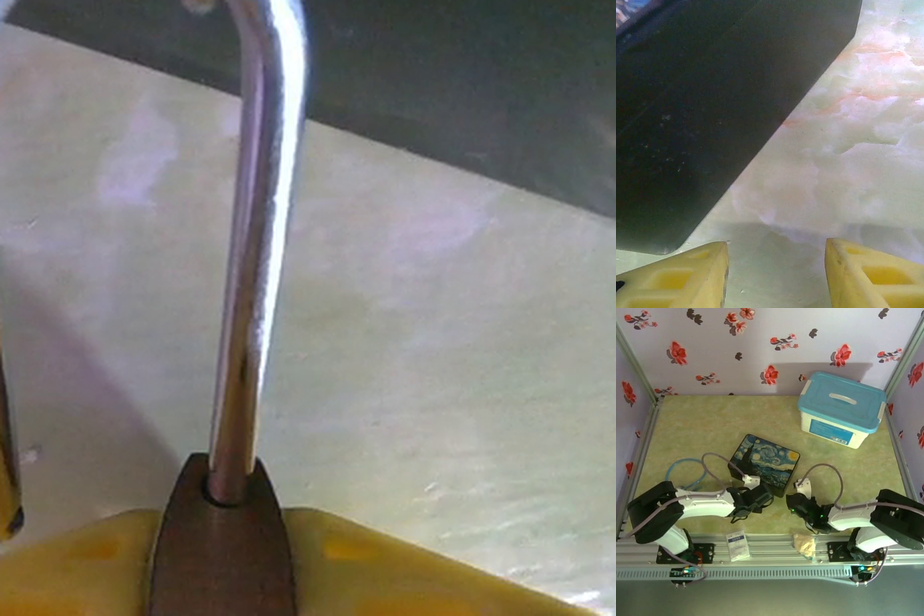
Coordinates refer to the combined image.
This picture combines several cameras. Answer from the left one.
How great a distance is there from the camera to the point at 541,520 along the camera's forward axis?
104mm

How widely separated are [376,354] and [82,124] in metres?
0.047

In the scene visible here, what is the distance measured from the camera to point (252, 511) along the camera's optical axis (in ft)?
0.267

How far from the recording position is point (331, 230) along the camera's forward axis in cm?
10.0

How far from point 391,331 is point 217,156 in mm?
31

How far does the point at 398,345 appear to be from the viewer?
0.333 ft

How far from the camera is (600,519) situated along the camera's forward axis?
10.5 cm

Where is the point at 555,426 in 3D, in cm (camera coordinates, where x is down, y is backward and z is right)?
(1.5, -10.4, 3.1)

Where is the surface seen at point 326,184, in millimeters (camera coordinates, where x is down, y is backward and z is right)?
(-16, -100, 2)

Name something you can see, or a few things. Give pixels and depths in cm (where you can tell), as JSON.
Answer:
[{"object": "padlock", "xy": [244, 300]}, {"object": "counter", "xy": [568, 378], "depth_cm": 10.5}]

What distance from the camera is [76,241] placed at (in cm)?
9.6

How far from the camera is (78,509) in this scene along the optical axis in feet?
0.315

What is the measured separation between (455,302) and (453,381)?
10 millimetres

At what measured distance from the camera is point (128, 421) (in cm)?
9.7

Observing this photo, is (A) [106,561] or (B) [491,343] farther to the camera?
(B) [491,343]

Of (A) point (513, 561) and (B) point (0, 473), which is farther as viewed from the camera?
(A) point (513, 561)

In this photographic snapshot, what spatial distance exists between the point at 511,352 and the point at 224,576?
0.160 ft
